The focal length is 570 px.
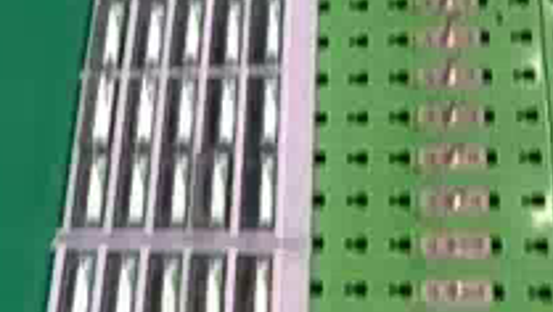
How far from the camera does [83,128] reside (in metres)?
0.588

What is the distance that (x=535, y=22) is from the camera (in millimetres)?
654

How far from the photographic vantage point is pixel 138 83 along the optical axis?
59.2 centimetres

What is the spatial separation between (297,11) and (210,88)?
0.131m

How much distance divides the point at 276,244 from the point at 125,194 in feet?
0.528

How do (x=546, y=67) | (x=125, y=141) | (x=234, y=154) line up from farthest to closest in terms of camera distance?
(x=546, y=67)
(x=125, y=141)
(x=234, y=154)

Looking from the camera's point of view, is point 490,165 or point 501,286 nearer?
point 501,286

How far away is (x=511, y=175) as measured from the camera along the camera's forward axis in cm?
62.9

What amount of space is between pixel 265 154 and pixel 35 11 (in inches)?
9.82

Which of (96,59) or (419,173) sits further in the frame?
(419,173)

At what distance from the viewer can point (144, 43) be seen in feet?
1.965

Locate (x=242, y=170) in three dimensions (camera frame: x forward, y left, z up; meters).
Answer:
(0.540, 0.030, -0.013)

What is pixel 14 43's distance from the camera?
51.4 cm

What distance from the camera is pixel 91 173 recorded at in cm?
57.6

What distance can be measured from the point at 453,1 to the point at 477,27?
0.046 m

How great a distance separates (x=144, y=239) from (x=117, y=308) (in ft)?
0.207

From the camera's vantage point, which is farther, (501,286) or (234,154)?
(501,286)

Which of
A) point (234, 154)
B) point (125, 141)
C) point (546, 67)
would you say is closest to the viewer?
point (234, 154)

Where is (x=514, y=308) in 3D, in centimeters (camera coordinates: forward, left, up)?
(60.4, -25.5, -16.3)

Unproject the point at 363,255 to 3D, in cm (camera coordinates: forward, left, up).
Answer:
(65.1, -10.0, -11.1)

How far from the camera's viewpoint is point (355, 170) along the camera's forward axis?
67.1cm

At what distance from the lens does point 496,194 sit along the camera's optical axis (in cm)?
63.3

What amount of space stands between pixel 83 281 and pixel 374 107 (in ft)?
1.194
